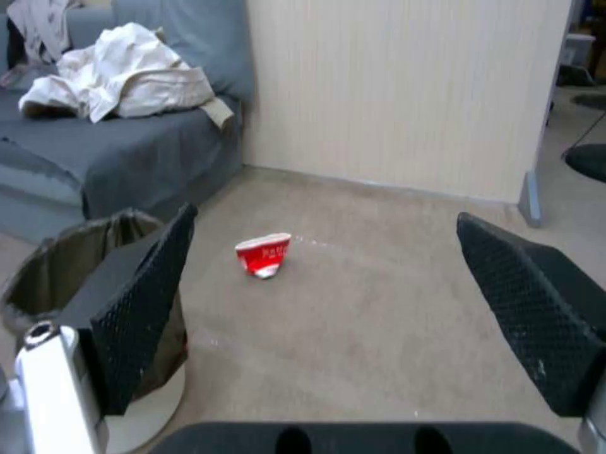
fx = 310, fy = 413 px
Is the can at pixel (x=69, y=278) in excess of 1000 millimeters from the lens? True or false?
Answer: false
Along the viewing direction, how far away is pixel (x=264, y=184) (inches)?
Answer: 53.2
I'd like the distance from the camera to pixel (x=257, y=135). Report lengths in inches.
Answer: 56.6
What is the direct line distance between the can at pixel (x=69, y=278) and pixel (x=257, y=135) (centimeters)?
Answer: 98.1
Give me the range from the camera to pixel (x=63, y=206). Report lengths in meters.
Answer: 0.867
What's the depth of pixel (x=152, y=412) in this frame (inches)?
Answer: 21.1
